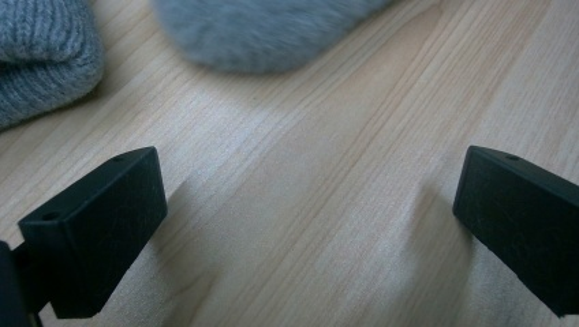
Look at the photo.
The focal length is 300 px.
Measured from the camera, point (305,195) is 10cm away.
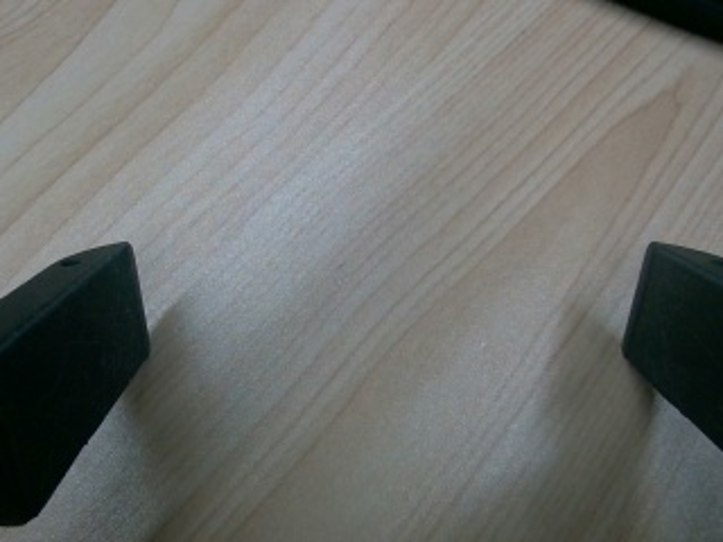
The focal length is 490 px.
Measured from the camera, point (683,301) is 7cm away.
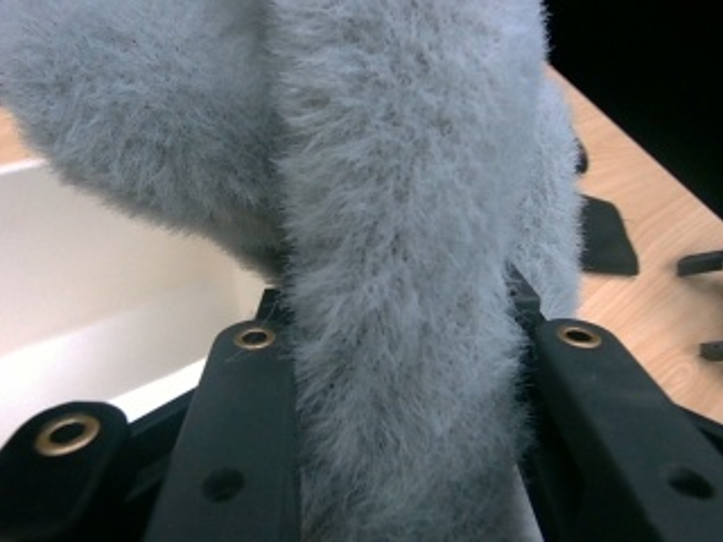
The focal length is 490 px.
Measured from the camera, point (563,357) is 7cm away.
